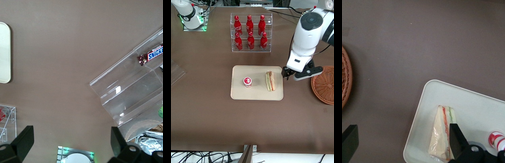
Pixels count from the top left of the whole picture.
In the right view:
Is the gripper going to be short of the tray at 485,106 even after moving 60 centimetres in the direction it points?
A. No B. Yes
A. No
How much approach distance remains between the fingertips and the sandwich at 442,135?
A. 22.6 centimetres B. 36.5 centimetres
A. 22.6 centimetres
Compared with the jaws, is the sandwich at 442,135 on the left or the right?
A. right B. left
A. right
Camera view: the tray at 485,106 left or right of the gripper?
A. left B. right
B. right
